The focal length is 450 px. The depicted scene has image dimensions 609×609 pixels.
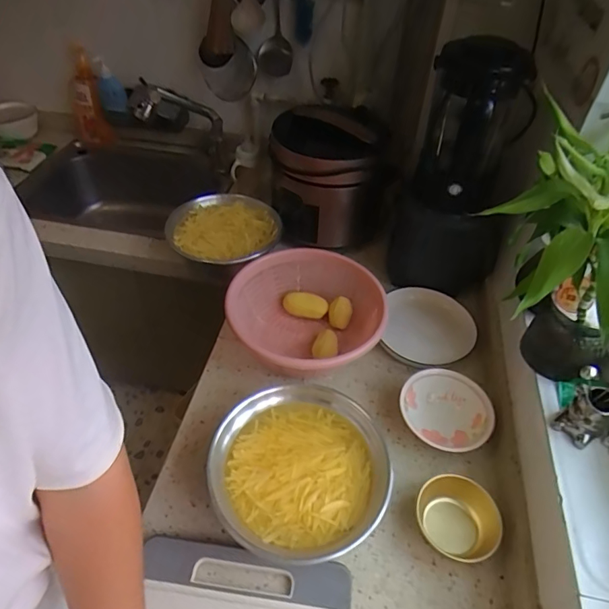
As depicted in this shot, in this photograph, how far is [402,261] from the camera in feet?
3.585

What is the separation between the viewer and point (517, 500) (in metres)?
0.635

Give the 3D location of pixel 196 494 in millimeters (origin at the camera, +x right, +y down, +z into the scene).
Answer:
(-163, 287, 684)

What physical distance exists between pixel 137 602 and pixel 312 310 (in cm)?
58.7

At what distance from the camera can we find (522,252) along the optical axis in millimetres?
565

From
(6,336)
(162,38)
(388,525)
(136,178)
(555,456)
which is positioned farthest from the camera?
(136,178)

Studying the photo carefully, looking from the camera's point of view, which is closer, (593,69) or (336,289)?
(593,69)

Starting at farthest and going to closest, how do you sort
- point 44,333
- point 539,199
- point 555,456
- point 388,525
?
point 388,525 → point 555,456 → point 539,199 → point 44,333

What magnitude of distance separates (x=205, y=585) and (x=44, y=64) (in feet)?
4.341

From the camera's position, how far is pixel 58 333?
32.1cm

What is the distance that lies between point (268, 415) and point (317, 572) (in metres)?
0.226

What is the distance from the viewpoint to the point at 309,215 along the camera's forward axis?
993 millimetres

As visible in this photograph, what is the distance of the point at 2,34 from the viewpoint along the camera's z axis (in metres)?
1.184

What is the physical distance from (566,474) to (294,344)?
0.498 meters

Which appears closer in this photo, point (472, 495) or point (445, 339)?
point (472, 495)

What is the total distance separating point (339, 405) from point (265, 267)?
0.315 metres

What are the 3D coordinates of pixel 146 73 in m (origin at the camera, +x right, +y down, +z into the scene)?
(-0.419, -0.613, 1.201)

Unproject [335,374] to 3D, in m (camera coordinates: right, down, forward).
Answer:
(0.057, 0.130, 0.839)

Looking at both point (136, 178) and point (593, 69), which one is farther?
point (136, 178)

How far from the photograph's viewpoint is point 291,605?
0.582 metres

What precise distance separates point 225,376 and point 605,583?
1.975 feet

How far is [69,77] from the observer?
1.232 metres

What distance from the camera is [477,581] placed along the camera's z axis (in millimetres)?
621
